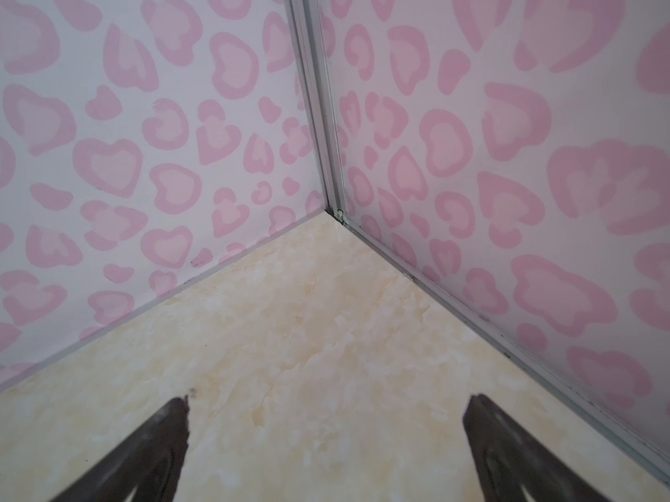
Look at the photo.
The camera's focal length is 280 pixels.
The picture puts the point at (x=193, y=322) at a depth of 39.4 centimetres.
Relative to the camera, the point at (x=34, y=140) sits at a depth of 30.3 centimetres.
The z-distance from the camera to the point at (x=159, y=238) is 42.6 centimetres.
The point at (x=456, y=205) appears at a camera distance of 34.3 centimetres.
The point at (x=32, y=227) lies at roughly 33.6 centimetres from the camera.
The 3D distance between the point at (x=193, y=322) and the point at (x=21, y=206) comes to 23.5 centimetres.
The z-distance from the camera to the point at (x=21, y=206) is 32.2 centimetres.
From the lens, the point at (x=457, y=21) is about 24.6 centimetres away.
